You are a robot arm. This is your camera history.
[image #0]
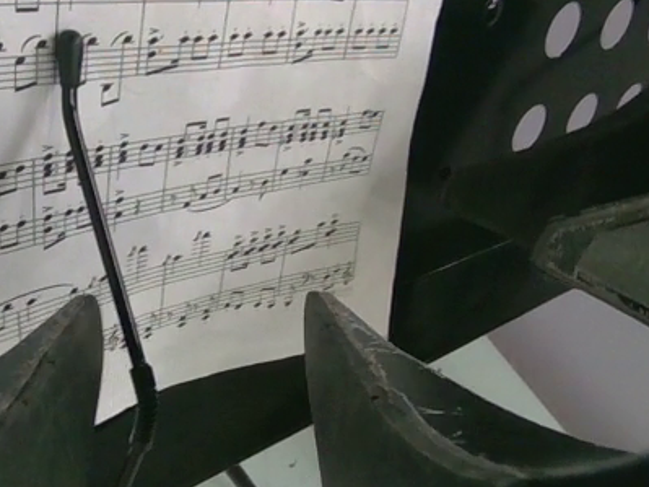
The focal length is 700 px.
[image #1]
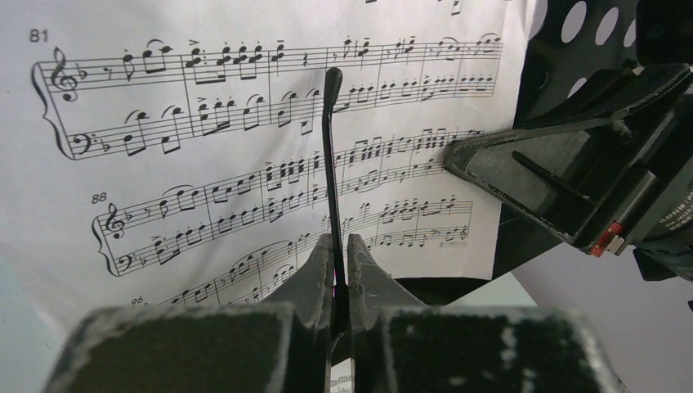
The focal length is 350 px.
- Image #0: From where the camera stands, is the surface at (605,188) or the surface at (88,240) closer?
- The surface at (88,240).
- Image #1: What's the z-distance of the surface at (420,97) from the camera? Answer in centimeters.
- 15.7 centimetres.
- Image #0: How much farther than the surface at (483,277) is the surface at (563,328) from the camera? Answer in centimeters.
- 63.6 centimetres.
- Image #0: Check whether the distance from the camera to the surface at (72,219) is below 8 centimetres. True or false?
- False.
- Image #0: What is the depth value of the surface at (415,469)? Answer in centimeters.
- 6.9 centimetres.
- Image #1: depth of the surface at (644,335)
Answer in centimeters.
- 72.8 centimetres.
